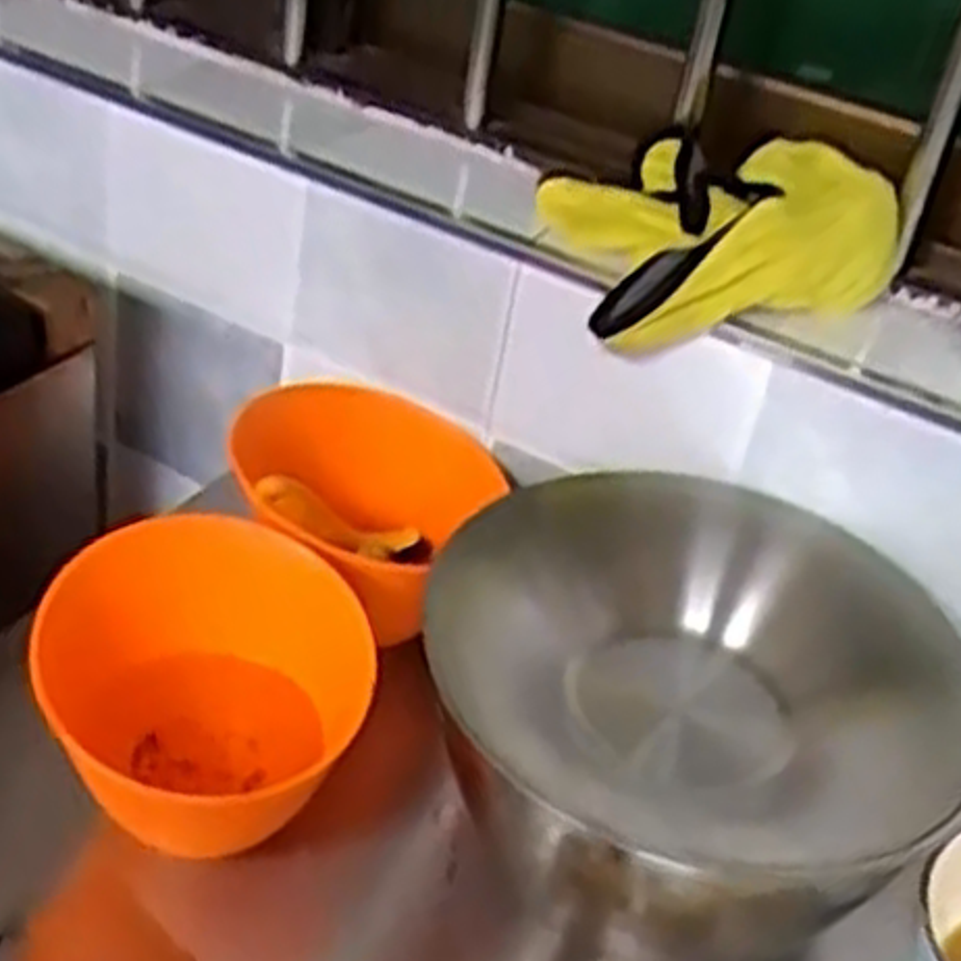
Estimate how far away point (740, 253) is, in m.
0.78
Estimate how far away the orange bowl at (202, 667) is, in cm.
73.5
